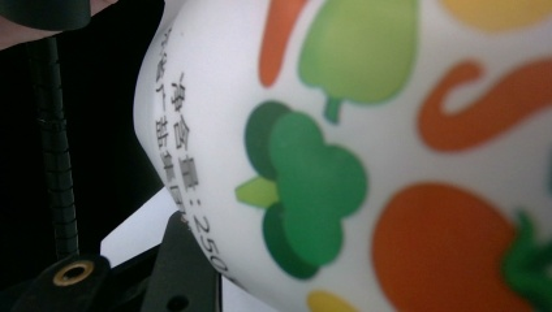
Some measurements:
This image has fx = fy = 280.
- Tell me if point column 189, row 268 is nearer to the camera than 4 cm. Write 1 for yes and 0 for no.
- 0
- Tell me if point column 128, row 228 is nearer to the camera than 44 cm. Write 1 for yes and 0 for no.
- 1
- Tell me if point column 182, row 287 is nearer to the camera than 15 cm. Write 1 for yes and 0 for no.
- 1
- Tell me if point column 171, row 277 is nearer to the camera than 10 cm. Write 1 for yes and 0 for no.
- 1
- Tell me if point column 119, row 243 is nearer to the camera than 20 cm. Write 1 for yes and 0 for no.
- 0
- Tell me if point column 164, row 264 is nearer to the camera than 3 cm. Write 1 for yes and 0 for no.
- 0
